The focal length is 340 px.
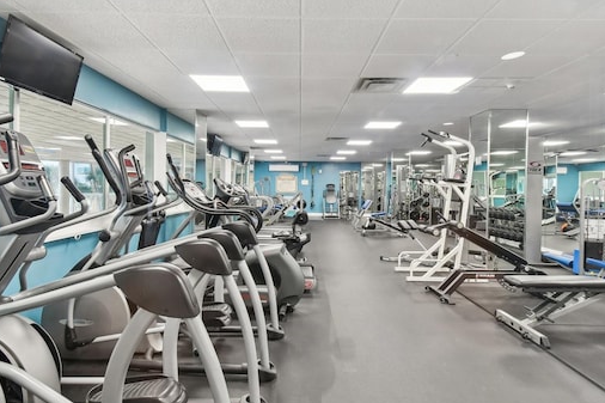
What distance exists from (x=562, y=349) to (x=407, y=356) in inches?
49.4

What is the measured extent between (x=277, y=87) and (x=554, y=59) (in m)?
2.84

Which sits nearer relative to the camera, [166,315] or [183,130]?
[166,315]

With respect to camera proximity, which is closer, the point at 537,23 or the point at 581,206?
the point at 537,23

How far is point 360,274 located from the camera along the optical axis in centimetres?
508

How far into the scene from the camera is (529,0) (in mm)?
2145

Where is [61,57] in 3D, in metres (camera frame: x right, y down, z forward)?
(-1.94, -1.16, 2.71)

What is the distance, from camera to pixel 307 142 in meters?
9.49

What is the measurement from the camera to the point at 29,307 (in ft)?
4.85

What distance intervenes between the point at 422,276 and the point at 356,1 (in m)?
3.64

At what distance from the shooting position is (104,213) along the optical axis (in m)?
2.21

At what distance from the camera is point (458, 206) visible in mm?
9394

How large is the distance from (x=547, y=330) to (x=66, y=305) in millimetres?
3903

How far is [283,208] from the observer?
682cm

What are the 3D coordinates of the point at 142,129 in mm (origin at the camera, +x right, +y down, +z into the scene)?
(-2401, -1084, 5092)

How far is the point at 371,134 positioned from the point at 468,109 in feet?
9.07

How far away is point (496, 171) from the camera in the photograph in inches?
224

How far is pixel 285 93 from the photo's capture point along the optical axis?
14.6ft

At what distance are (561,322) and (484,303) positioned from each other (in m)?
0.70

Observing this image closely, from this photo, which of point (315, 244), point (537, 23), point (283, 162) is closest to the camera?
point (537, 23)

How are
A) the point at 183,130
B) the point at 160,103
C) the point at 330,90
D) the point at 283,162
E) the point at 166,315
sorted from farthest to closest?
the point at 283,162, the point at 183,130, the point at 160,103, the point at 330,90, the point at 166,315

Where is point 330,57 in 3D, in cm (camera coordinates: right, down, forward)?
(26, -134, 314)

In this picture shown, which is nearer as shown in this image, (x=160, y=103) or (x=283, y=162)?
(x=160, y=103)
